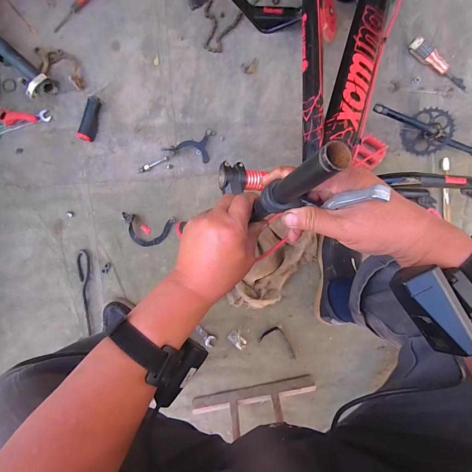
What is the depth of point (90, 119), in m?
0.636
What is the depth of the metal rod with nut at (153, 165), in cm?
67.2
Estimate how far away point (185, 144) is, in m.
0.657
